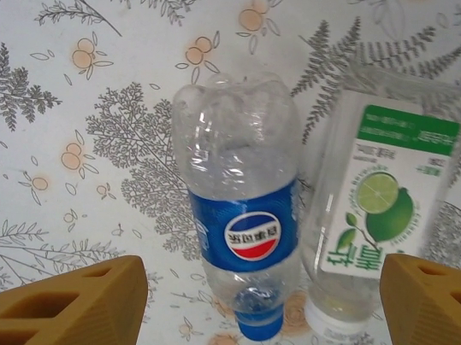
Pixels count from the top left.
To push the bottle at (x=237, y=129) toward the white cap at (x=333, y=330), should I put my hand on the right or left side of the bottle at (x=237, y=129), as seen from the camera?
left

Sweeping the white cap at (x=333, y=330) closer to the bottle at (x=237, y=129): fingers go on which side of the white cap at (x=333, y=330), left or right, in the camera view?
right

